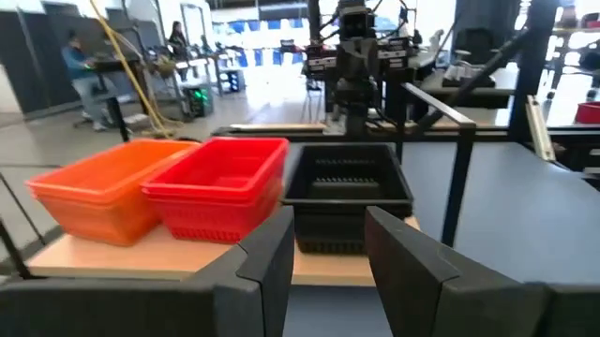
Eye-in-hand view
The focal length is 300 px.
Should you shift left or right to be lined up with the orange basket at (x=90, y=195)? Should be left.
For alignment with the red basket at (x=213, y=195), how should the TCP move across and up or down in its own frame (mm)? In the gripper's frame, pointing the fingers straight at the red basket at (x=213, y=195) calls for a shift of 92 mm to the left and 59 mm down.
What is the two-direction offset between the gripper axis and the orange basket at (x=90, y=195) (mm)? You'd move 209 mm to the left and 61 mm down.
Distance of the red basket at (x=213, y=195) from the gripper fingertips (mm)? Something like 189 mm.
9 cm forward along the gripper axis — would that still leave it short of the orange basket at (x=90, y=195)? yes
